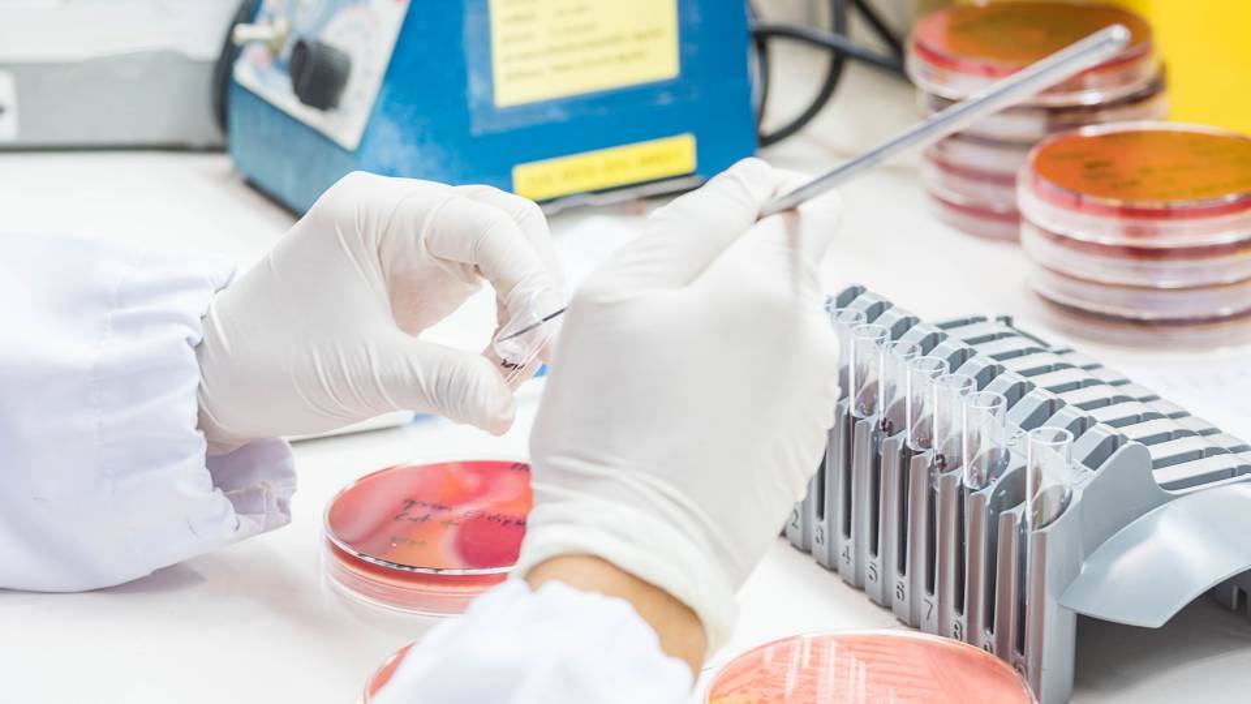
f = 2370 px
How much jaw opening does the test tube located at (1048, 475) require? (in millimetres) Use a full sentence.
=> The true width of the test tube located at (1048, 475) is 14 mm.
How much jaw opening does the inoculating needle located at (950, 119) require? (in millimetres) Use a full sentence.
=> The true width of the inoculating needle located at (950, 119) is 5 mm.
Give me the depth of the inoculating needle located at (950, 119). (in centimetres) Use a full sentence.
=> In camera coordinates, the inoculating needle located at (950, 119) has a depth of 62.0 cm.
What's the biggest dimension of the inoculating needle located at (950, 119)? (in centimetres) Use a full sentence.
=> End to end, the inoculating needle located at (950, 119) spans about 18.1 cm.
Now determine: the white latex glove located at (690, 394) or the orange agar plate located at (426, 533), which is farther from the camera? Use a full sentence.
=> Between the white latex glove located at (690, 394) and the orange agar plate located at (426, 533), the more distant from the lens is the orange agar plate.
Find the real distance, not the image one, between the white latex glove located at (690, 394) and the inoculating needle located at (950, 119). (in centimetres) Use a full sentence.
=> The vector from the white latex glove located at (690, 394) to the inoculating needle located at (950, 119) has a length of 10.9 cm.
